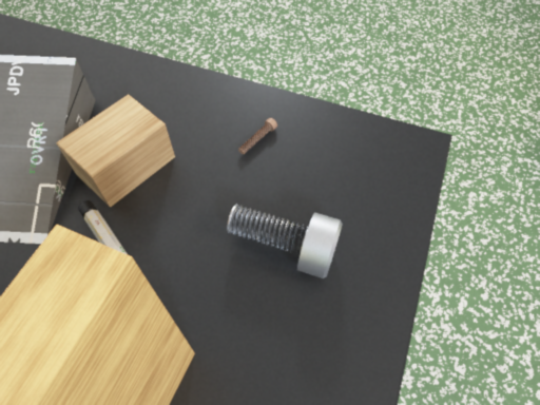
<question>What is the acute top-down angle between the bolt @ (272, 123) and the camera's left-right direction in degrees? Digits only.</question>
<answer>50</answer>
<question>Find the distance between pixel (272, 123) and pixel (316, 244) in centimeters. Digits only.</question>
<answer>12.2</answer>
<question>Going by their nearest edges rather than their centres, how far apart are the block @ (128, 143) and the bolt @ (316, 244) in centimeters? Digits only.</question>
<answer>7.4</answer>
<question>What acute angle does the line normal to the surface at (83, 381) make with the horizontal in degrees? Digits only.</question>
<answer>0</answer>
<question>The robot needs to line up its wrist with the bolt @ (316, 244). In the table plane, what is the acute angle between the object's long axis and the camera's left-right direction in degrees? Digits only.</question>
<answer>19</answer>
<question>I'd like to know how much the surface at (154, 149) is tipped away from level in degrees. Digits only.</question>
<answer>90</answer>
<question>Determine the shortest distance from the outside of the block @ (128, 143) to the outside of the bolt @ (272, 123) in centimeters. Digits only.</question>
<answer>4.8</answer>
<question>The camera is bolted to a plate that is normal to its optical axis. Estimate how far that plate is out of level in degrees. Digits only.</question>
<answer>31</answer>
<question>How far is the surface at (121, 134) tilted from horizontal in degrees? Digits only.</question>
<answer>0</answer>
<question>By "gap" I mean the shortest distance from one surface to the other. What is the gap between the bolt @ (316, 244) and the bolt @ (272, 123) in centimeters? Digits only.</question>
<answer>5.6</answer>
